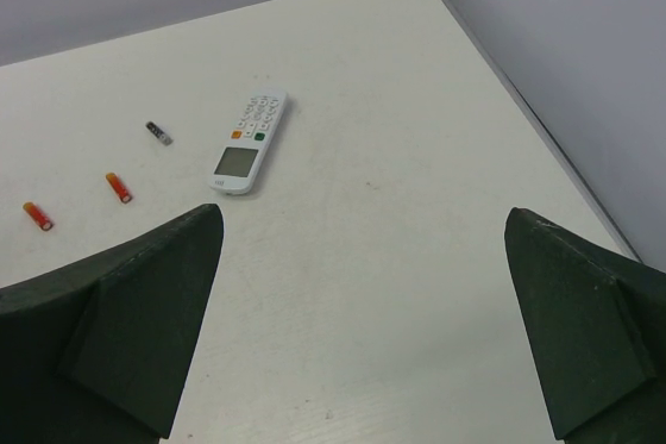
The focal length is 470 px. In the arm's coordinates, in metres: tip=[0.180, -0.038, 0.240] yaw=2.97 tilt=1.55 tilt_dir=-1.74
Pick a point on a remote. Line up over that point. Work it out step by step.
Remote: pixel (234, 175)
Going straight down, the gripper lands at: (401, 395)
Error right in the picture ≈ -0.154 m
Error up in the picture ≈ 0.198 m
Picture right, in the arm's axes = (cos(yaw), sin(yaw)) = (cos(2.97), sin(2.97)) = (-0.985, 0.171)
Picture up, in the arm's axes = (-sin(yaw), cos(yaw)) = (-0.171, -0.985)
Move = error right · picture right + error up · picture up = -0.154 · (-0.985, 0.171) + 0.198 · (-0.171, -0.985) = (0.118, -0.221) m
Goal = tip + move = (0.180, -0.038) + (0.118, -0.221) = (0.298, -0.259) m
Distance to move = √(0.118² + (-0.221)²) = 0.251 m
Lined up to begin with (within 0.02 m)? 0.251 ≥ 0.02, so no
